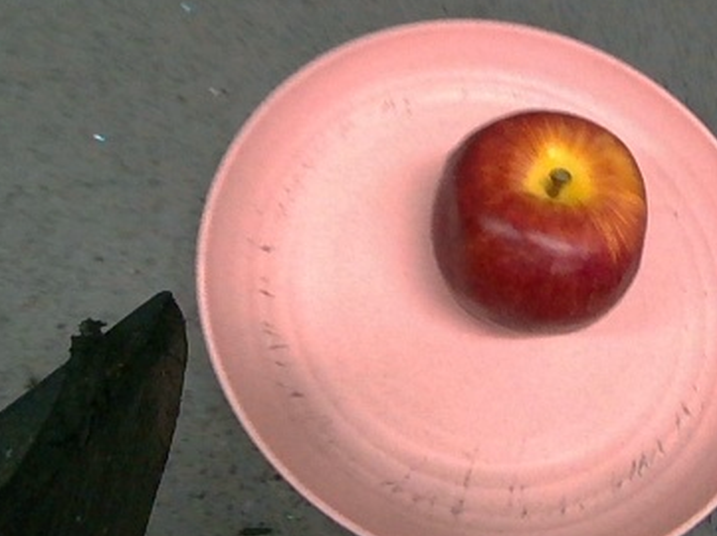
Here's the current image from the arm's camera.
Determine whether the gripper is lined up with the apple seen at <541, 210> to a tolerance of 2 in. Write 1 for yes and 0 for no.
0
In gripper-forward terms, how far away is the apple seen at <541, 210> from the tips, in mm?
About 140 mm, forward only.
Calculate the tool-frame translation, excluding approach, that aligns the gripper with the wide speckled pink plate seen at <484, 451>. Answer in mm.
You'd move 9 mm right and 163 mm down.
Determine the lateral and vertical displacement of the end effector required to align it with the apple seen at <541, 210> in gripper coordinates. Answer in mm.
Move the gripper 26 mm right and 72 mm down.
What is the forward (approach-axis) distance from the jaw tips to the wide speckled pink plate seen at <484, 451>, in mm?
Approximately 120 mm.
